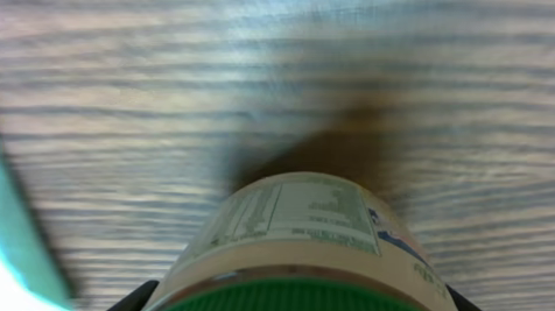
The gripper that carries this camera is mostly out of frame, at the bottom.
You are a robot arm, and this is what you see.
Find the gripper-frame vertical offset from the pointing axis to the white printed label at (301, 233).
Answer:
Moving 2.8cm up aligns it.
